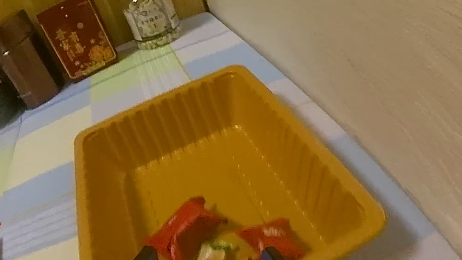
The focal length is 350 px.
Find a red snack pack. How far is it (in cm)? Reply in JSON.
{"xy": [190, 225], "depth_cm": 29.0}
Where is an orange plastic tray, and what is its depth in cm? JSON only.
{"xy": [218, 138], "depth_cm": 40.7}
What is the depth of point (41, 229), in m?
0.39
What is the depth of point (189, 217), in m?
0.29
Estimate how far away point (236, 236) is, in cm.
30.3
